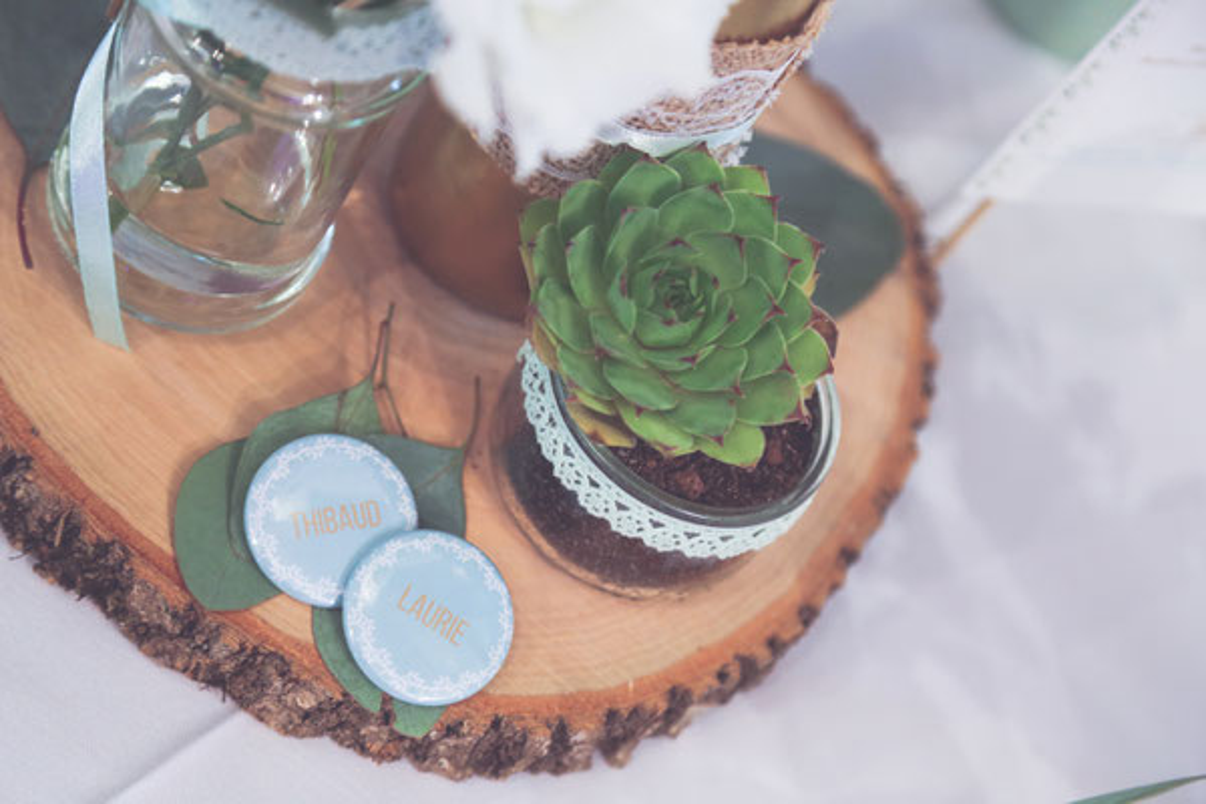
Q1. Report the depth value at the pale green ribbon near <93, 202>. Measure in cm. Round it. Tell me briefly.
A1. Close to 39cm.

Q2. how far between the green succulent rosette near <678, 304> and the pale green ribbon near <93, 202>
Measure in cm. Round it. Answer in a sentence.
A2. I'd say 14cm.

Q3. Measure how far the glass jar near <595, 535> and the lace trim ribbon near <618, 497> are from each other. Measure in cm. Round it. Answer in a sentence.
A3. They're about 3cm apart.

Q4. Find the distance between the lace trim ribbon near <618, 497> and the camera. Measure in cm. Round it. Tell me briefly.
A4. 39cm or so.

Q5. How distant is pixel <658, 41> from pixel <493, 240>, in cm? Round it. Answer in a sentence.
A5. I'd say 14cm.

